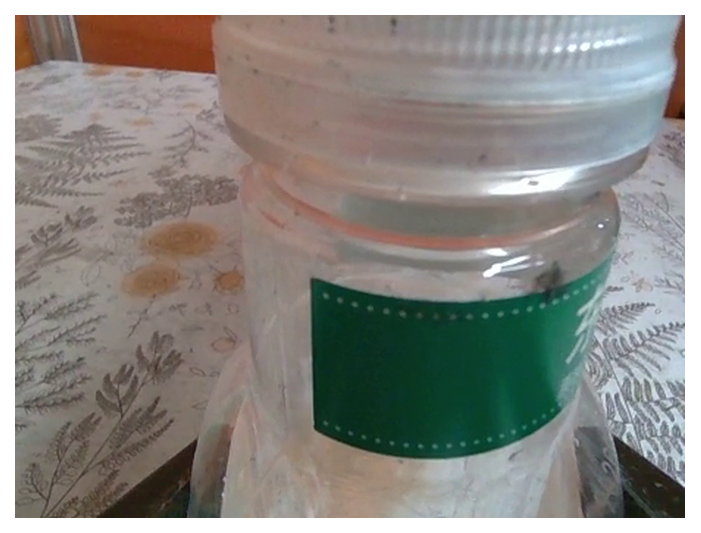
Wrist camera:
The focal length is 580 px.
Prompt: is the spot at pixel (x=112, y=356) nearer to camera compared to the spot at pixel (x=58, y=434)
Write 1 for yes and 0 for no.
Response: 0

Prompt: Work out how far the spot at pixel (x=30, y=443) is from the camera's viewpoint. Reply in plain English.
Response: From the lens, the spot at pixel (x=30, y=443) is about 0.202m away.

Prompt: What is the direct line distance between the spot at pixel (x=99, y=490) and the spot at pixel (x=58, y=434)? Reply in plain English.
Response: distance from the spot at pixel (x=99, y=490) to the spot at pixel (x=58, y=434) is roughly 0.032m

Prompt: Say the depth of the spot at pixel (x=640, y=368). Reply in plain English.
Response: The spot at pixel (x=640, y=368) sits 0.236m from the camera.

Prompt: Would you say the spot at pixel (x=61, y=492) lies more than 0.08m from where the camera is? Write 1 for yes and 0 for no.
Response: 1

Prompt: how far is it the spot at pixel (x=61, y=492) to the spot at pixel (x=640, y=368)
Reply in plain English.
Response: As the crow flies, the spot at pixel (x=61, y=492) to the spot at pixel (x=640, y=368) is 0.221m.

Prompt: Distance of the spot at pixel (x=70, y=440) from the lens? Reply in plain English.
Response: Measured from the camera, the spot at pixel (x=70, y=440) is 0.203m away.

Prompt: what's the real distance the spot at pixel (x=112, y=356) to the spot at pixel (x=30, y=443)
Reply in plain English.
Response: The direct distance between the spot at pixel (x=112, y=356) and the spot at pixel (x=30, y=443) works out to 0.046m.

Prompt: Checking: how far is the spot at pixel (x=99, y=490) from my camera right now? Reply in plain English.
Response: Looking through the camera, the spot at pixel (x=99, y=490) is about 0.186m away.

